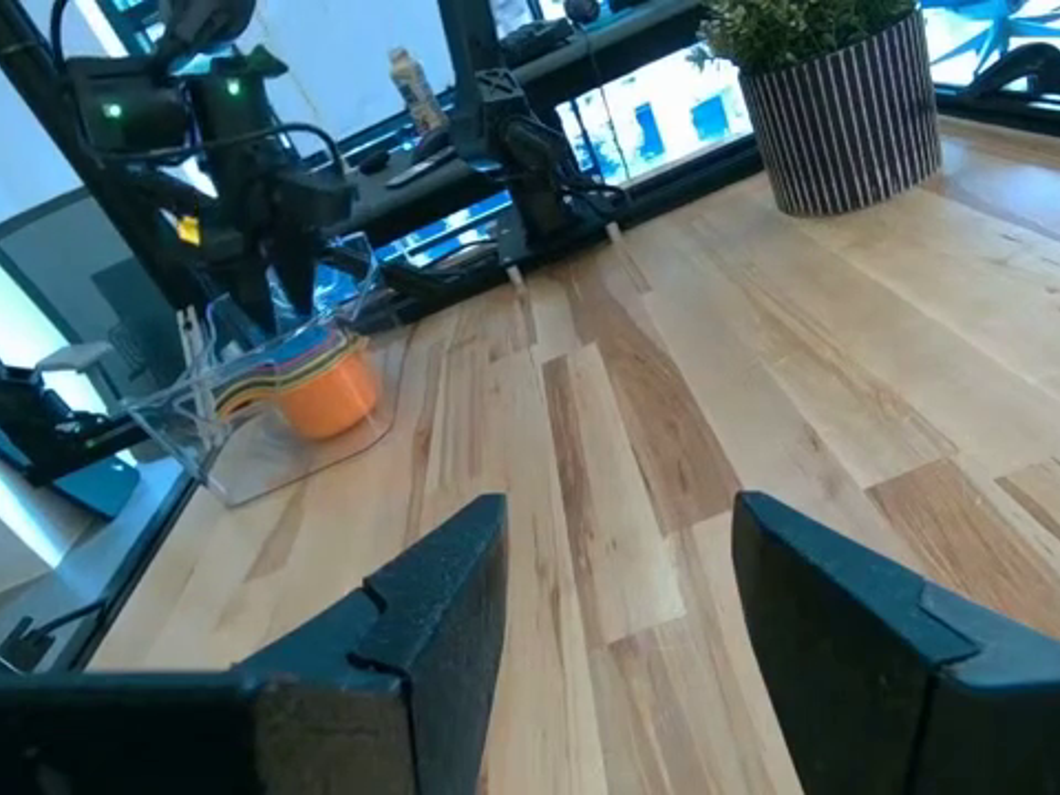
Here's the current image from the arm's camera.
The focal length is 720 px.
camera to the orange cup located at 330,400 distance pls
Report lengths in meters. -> About 0.516 meters.
